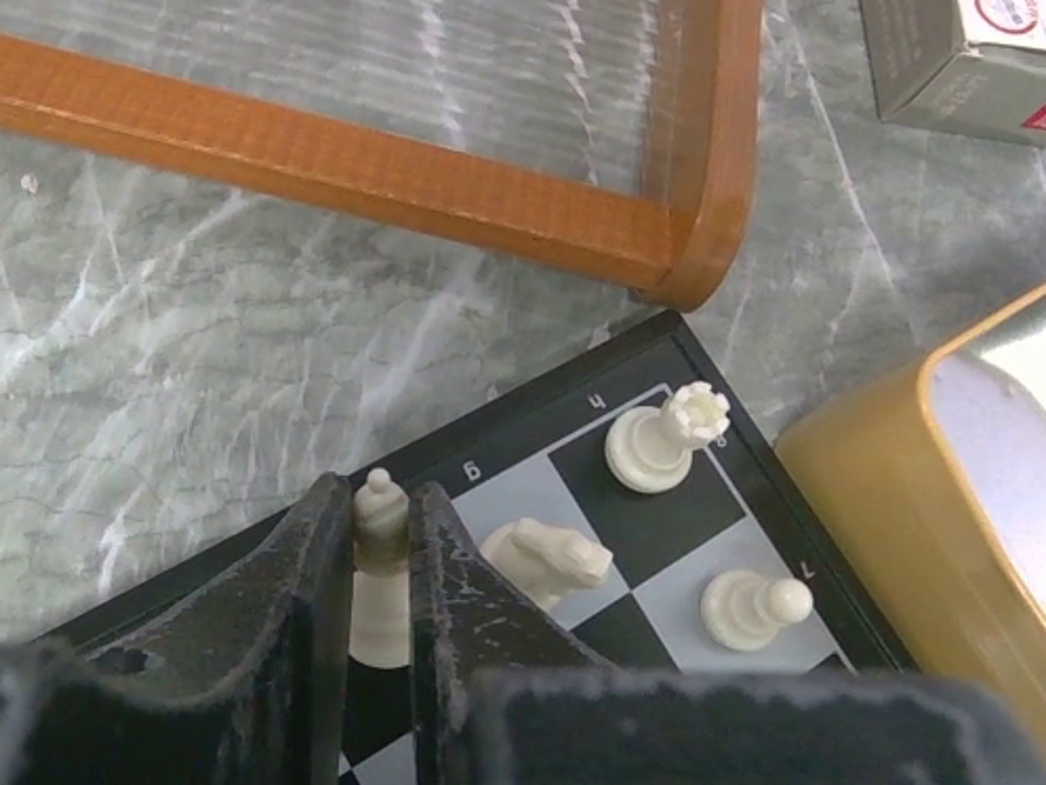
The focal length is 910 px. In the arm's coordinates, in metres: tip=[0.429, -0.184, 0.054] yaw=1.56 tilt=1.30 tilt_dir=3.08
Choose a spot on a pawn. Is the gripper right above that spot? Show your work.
Pawn: at (754, 605)
Going straight down, the gripper lands at: (354, 558)
Error right in the image ≈ 0.073 m
Error up in the image ≈ -0.011 m
Image right, in the arm's axes = (cos(yaw), sin(yaw)) = (cos(1.56), sin(1.56)) = (0.011, 1.000)
Image up, in the arm's axes = (-sin(yaw), cos(yaw)) = (-1.000, 0.011)
Move = error right × image right + error up × image up = 0.073 × (0.011, 1.000) + (-0.011) × (-1.000, 0.011) = (0.012, 0.073) m
Target = tip + move = (0.429, -0.184) + (0.012, 0.073) = (0.441, -0.111) m
Length of the move = √(0.012² + 0.073²) = 0.074 m
Lined up (within 0.02 m)? 0.074 ≥ 0.02, so no
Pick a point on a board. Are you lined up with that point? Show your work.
Board: at (512, 461)
Going straight down, the gripper lands at: (354, 558)
Error right in the image ≈ 0.030 m
Error up in the image ≈ 0.017 m
Image right, in the arm's axes = (cos(yaw), sin(yaw)) = (cos(1.56), sin(1.56)) = (0.011, 1.000)
Image up, in the arm's axes = (-sin(yaw), cos(yaw)) = (-1.000, 0.011)
Move = error right × image right + error up × image up = 0.030 × (0.011, 1.000) + 0.017 × (-1.000, 0.011) = (-0.017, 0.030) m
Target = tip + move = (0.429, -0.184) + (-0.017, 0.030) = (0.412, -0.154) m
Length of the move = √((-0.017)² + 0.030²) = 0.034 m
Lined up (within 0.02 m)? 0.034 ≥ 0.02, so no
